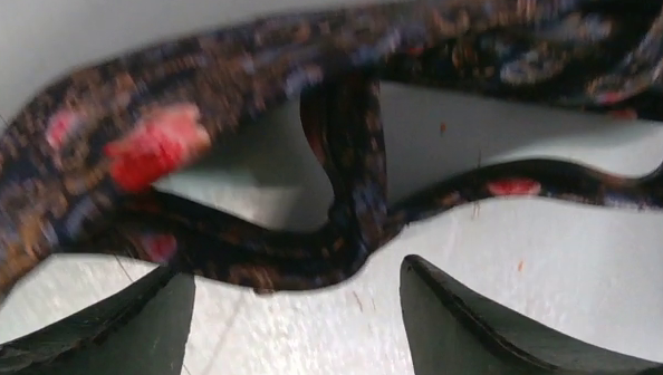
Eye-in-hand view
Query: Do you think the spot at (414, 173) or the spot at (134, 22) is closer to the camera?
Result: spot at (134, 22)
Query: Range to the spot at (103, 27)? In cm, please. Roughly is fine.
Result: 11
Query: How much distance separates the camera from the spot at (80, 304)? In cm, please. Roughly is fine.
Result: 15
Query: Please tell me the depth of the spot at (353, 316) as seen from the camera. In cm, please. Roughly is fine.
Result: 17
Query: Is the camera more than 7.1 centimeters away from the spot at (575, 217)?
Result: yes
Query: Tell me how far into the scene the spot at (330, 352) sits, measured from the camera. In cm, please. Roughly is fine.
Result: 18
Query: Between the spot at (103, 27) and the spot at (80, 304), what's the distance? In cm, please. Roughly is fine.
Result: 9
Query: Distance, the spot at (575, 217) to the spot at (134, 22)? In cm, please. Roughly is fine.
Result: 15
